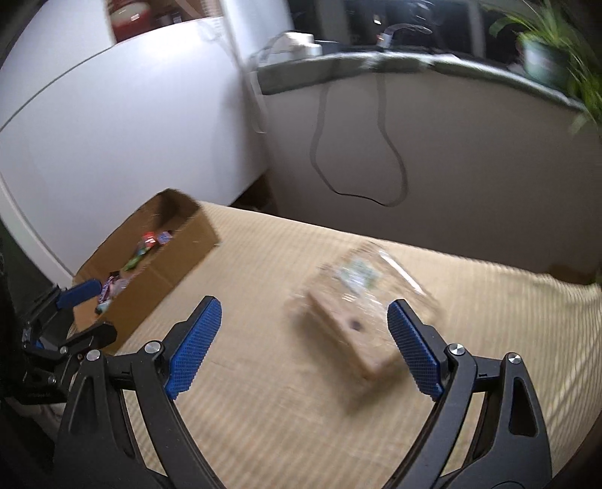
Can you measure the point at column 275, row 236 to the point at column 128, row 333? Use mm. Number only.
248
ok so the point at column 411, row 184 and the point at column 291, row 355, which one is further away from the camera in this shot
point at column 411, row 184
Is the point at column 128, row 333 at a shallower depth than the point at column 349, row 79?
yes
